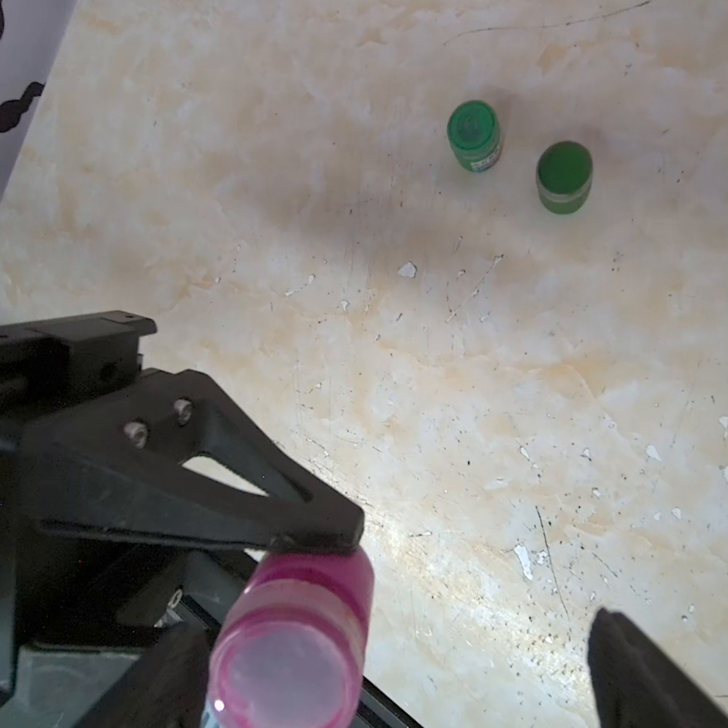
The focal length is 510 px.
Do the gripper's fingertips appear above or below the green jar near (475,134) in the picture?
In the picture, the gripper's fingertips are below the green jar near (475,134).
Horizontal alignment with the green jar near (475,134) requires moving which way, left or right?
For the green jar near (475,134), it's right.
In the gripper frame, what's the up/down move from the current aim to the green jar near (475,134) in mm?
Approximately 62mm up.
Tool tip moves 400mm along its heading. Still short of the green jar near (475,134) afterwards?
No
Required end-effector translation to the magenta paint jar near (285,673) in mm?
About 24mm to the left, 16mm down and 5mm forward.
